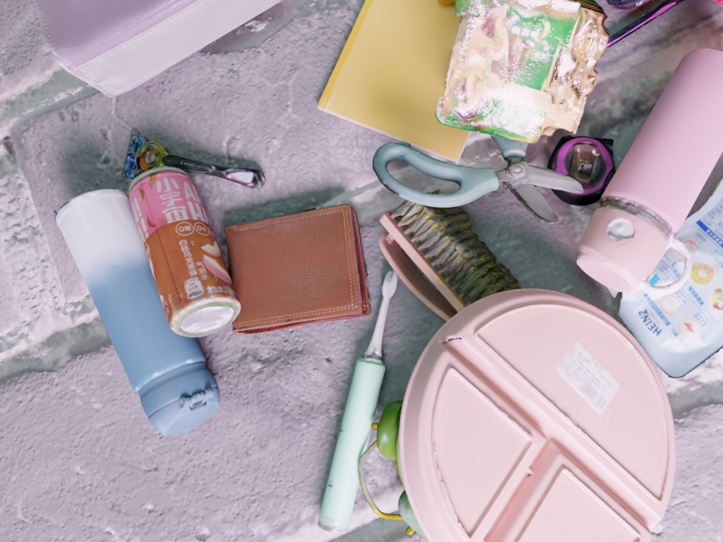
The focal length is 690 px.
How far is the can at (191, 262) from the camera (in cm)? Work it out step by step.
Edge pixels: (153, 168), (211, 333)
True size across the view ≈ 15.0 cm
Apparent size = √((211 − 153)² + (333 − 168)²) = 175 px
Distance from the camera = focal length × true size ÷ apparent size = 690 × 15.0 ÷ 175 = 59.1 cm
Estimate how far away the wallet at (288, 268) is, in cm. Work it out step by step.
Edge pixels: (231, 278), (363, 258)
True size across the view ≈ 11.8 cm
Apparent size = √((363 − 231)² + (278 − 258)²) = 134 px
Distance from the camera = focal length × true size ÷ apparent size = 690 × 11.8 ÷ 134 = 60.8 cm
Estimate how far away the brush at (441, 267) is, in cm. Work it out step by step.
Edge pixels: (401, 204), (476, 302)
True size across the view ≈ 10.3 cm
Apparent size = √((476 − 401)² + (302 − 204)²) = 123 px
Distance from the camera = focal length × true size ÷ apparent size = 690 × 10.3 ÷ 123 = 57.8 cm
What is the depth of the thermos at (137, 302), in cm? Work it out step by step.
Edge pixels: (82, 194), (196, 427)
True size across the view ≈ 22.6 cm
Apparent size = √((196 − 82)² + (427 − 194)²) = 259 px
Distance from the camera = focal length × true size ÷ apparent size = 690 × 22.6 ÷ 259 = 60.2 cm
